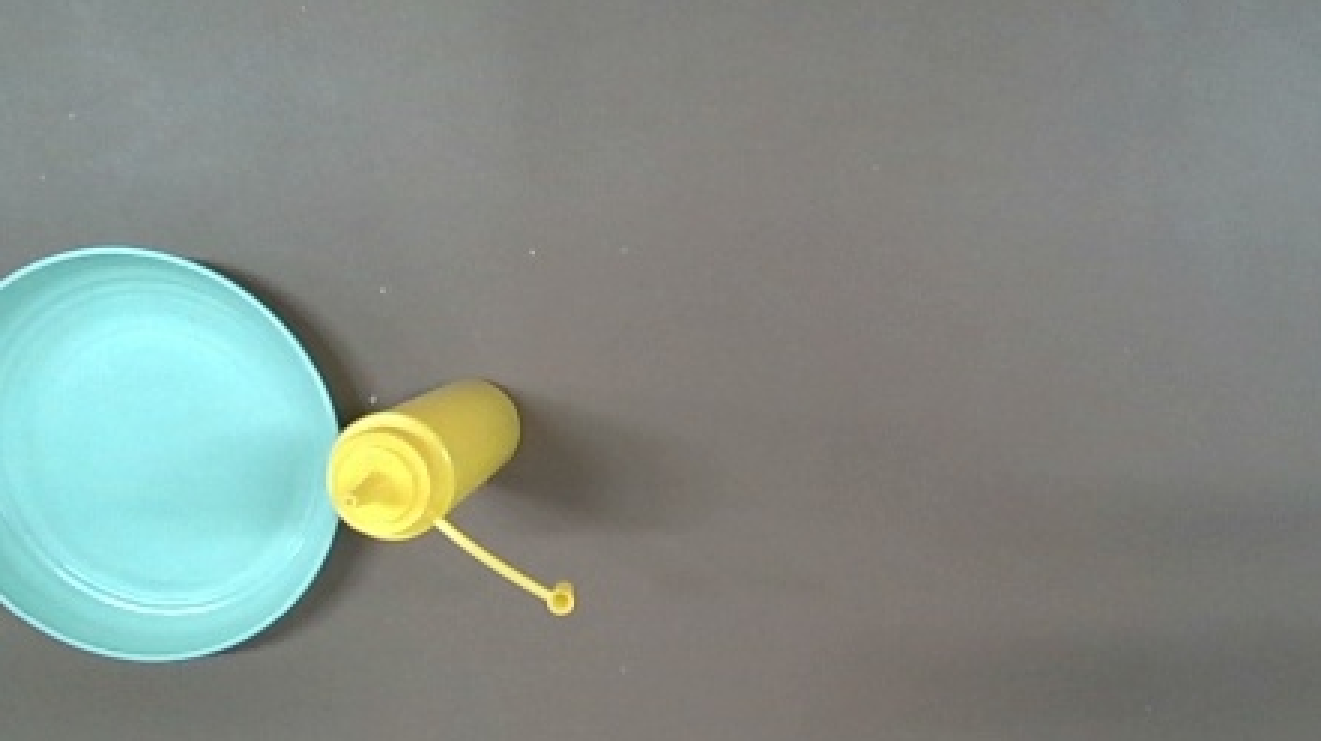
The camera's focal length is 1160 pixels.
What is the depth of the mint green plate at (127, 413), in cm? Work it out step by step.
True size ≈ 19.6 cm
Opposite edges: (123, 658), (134, 251)
Size in the image = √((134 − 123)² + (658 − 251)²) = 407 px
Distance = focal length × true size ÷ size in the image = 1160 × 19.6 ÷ 407 = 55.9 cm
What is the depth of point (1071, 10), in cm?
52.3
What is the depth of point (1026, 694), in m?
0.58
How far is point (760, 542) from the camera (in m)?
0.57
